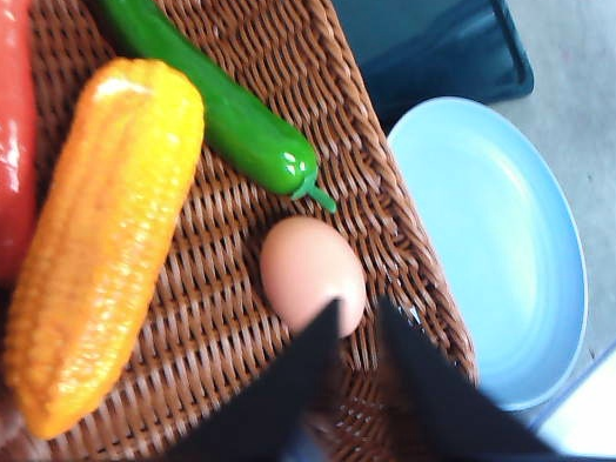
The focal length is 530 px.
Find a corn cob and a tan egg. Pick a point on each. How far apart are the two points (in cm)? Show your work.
Corn cob: at (105, 239), depth ≈ 17.7 cm
Tan egg: at (313, 274), depth ≈ 23.1 cm
Offset across the image ≈ 6.7 cm
Depth offset = 23.1 - 17.7 = 5.4 cm
Straight-line distance = √(offset across the image² + depth offset²) = √(6.7² + 5.4²) = 8.6 cm
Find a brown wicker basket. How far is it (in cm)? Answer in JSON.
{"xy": [269, 39], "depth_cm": 27.6}
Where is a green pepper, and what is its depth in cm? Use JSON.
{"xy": [211, 98], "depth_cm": 24.0}
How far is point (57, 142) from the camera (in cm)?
21.9
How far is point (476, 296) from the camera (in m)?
0.357
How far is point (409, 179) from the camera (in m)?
0.353
